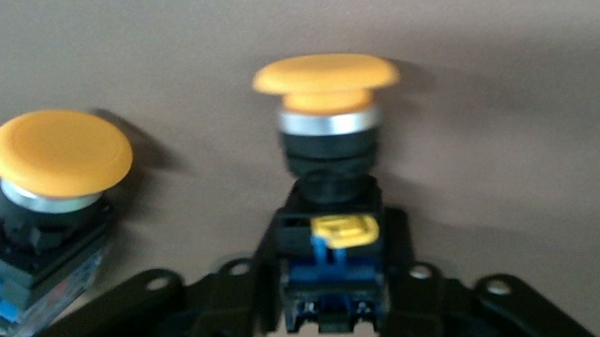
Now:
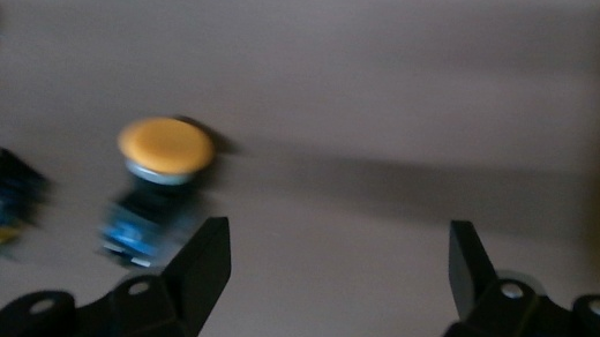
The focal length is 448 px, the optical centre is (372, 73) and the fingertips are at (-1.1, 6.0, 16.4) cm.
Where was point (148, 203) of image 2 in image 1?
[23, 241]
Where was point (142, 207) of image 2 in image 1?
[13, 246]
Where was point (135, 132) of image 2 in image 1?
[12, 131]
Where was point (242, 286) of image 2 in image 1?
out of view
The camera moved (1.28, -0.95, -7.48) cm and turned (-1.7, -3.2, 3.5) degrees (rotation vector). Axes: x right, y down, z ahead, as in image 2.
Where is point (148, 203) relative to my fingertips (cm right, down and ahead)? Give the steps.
In image 1: (23, 241)
Lens distortion: small
Without the rotation = (23, 241) rotated by (1.7, 3.2, -3.5) degrees = (75, 239)
Parallax in x = 75 - 148 = -73 px
Pixels from centre = 75 - 372 = -297 px
Depth = (focal length * move right - pixels from centre * move ahead) / parallax = (448 * 1.28 - (-297) * (-7.48)) / (-73) = (573.44 - 2221.56) / (-73) = -1648.12 / (-73) = 22.6 cm
Right of the camera = (x - centre x) * depth / focal length = (148 - 372) * 22.6 / 448 = -11.3 cm
Down from the camera = (y - centre y) * depth / focal length = (203 - 73) * 22.6 / 448 = 6.6 cm
Offset = (right, down, depth) - fingertips = (-11.3, 6.6, 22.6) - (-1.1, 6.0, 16.4) = (-10.2, 0.6, 6.2) cm
Between the fingers? no
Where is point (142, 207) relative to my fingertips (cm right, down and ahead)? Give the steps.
In image 1: (13, 246)
Lens distortion: small
Without the rotation = (13, 246) rotated by (1.7, 3.2, -3.5) degrees = (66, 244)
Parallax in x = 66 - 142 = -76 px
Pixels from centre = 66 - 372 = -306 px
Depth = (focal length * move right - pixels from centre * move ahead) / parallax = (448 * 1.28 - (-306) * (-7.48)) / (-76) = (573.44 - 2288.88) / (-76) = -1715.44 / (-76) = 22.6 cm
Right of the camera = (x - centre x) * depth / focal length = (142 - 372) * 22.6 / 448 = -11.6 cm
Down from the camera = (y - centre y) * depth / focal length = (207 - 73) * 22.6 / 448 = 6.8 cm
Offset = (right, down, depth) - fingertips = (-11.6, 6.8, 22.6) - (-1.1, 6.0, 16.4) = (-10.5, 0.8, 6.2) cm
Between the fingers? no
